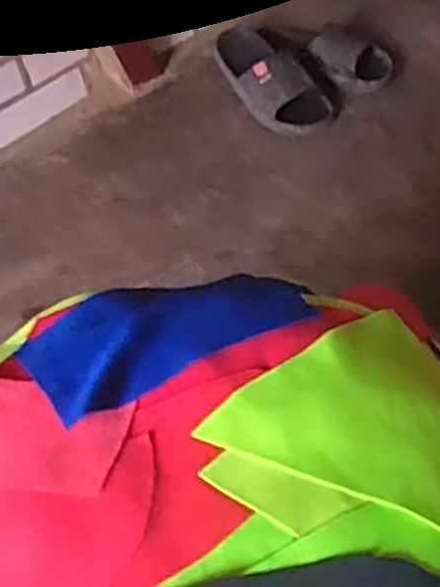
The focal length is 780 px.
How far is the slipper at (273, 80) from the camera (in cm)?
132.8
